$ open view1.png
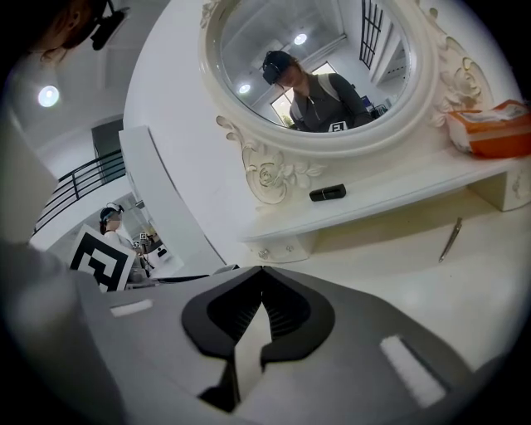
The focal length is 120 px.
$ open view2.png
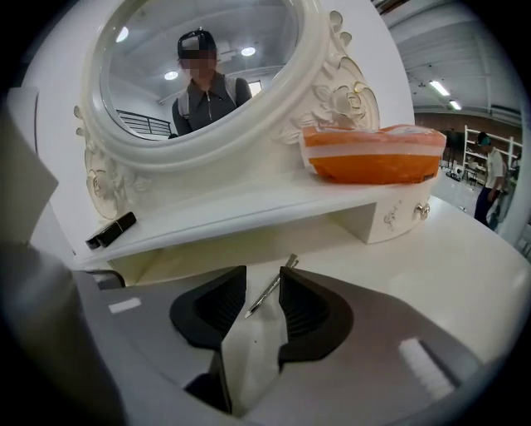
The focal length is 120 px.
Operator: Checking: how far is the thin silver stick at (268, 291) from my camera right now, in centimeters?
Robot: 12.5 cm
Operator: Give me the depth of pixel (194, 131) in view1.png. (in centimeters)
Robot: 43.7 cm
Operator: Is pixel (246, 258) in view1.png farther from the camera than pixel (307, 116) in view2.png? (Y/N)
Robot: Y
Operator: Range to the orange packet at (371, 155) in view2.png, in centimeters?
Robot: 7.9 cm
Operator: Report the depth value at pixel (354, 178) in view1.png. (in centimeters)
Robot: 22.8 cm
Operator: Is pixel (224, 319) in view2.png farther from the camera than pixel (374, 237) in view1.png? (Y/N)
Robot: N
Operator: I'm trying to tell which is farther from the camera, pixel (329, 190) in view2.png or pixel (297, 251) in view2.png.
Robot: pixel (297, 251) in view2.png
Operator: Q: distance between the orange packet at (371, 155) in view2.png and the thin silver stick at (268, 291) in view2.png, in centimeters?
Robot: 16.5 cm
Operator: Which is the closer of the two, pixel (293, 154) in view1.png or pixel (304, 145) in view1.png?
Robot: pixel (304, 145) in view1.png
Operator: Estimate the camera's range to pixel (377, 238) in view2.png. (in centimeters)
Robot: 13.2 cm
